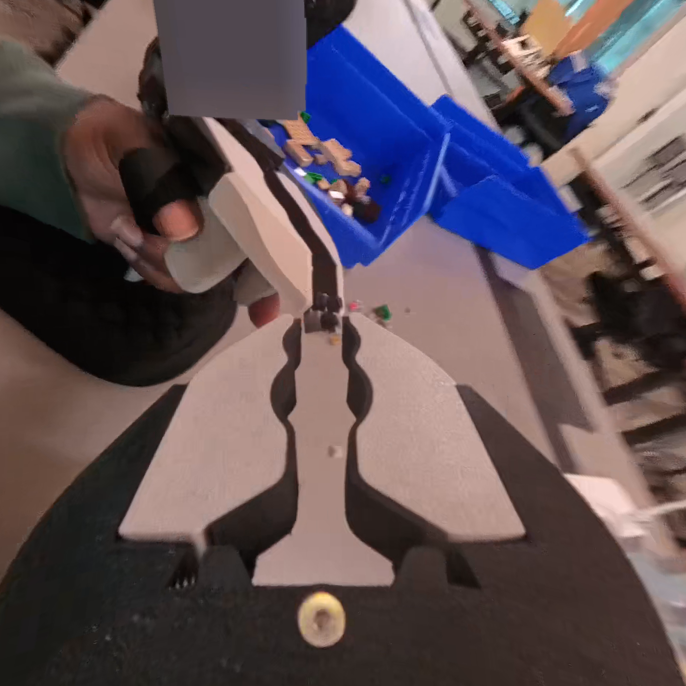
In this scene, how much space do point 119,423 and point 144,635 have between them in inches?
7.58

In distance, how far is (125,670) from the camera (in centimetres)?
4.3

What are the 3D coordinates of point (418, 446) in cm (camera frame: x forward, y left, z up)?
(8.0, -1.5, -2.1)

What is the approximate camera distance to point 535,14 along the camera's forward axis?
272.7cm

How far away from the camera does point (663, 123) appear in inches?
166.51

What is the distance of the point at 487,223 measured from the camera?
2.032ft

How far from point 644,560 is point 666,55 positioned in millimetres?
6174

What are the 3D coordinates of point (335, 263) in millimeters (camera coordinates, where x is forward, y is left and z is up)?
(165, 4, 33)

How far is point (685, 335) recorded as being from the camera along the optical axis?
165.0 cm

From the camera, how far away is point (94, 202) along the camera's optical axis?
0.20m

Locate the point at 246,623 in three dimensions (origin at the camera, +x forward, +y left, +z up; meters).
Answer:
(0.048, 0.012, -0.035)

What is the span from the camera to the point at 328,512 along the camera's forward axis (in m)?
0.26

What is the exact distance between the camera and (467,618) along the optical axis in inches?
1.98

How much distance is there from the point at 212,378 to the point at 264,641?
60 mm

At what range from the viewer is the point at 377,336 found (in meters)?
0.11
